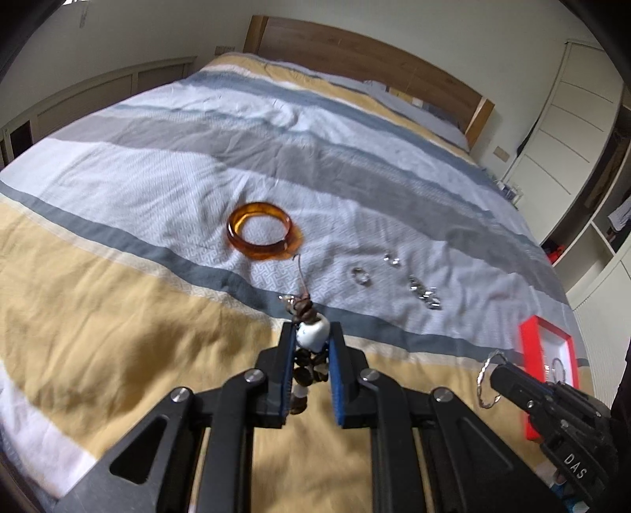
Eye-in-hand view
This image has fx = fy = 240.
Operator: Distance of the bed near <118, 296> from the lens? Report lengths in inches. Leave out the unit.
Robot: 5.9
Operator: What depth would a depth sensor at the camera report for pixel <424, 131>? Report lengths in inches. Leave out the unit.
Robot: 42.7
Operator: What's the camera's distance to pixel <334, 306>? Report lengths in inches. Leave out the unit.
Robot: 8.7
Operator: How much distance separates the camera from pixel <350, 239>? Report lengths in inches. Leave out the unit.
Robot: 11.4
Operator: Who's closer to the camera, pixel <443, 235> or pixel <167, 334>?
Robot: pixel <167, 334>
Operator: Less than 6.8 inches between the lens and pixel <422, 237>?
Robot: no
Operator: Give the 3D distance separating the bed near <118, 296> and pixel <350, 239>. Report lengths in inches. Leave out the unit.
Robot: 10.0
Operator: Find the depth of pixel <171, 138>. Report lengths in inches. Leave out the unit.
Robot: 13.4
